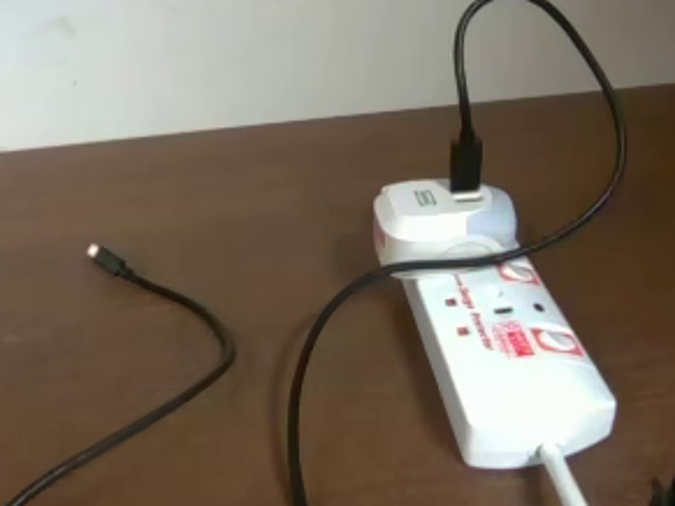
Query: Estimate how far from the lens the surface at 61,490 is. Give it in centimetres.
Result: 31.0cm.
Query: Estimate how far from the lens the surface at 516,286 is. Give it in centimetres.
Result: 37.5cm.
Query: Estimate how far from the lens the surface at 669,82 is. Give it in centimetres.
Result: 65.9cm.
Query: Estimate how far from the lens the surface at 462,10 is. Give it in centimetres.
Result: 59.4cm.
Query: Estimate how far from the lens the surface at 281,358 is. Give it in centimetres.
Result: 37.5cm.
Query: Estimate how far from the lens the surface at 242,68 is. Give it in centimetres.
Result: 59.0cm.
